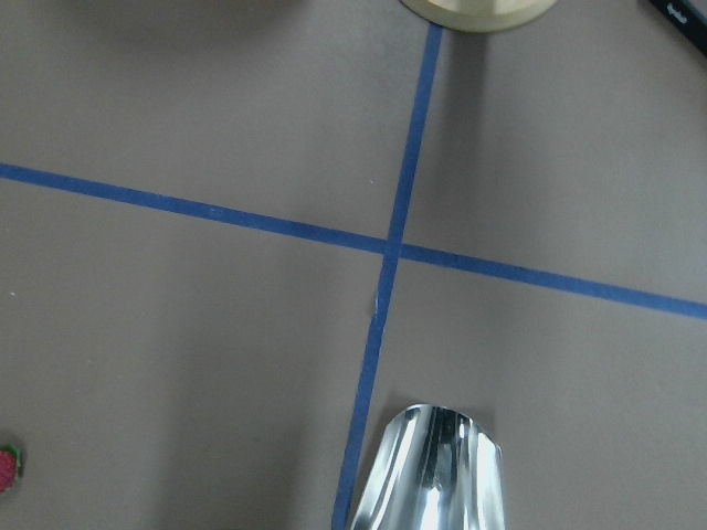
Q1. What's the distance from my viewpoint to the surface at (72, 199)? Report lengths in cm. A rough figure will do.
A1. 34 cm

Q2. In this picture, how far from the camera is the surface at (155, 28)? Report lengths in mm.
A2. 355 mm

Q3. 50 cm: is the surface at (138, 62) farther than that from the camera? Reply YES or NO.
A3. NO

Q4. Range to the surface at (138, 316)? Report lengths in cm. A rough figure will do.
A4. 34 cm

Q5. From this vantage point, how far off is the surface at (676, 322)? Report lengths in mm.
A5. 341 mm

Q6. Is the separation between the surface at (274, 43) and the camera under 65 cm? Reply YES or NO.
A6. YES

